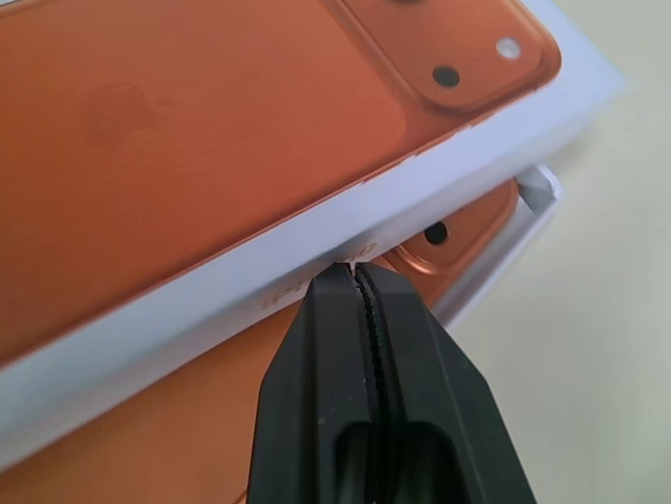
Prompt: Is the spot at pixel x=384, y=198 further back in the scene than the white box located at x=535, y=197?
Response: No

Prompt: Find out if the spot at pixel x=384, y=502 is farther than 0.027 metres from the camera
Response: Yes

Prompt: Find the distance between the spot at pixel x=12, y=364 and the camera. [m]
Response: 0.076 metres

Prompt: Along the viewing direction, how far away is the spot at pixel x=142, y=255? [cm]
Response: 8.7 centimetres

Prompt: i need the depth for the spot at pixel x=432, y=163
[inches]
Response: 4.1 inches

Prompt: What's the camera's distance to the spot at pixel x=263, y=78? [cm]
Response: 10.6 centimetres

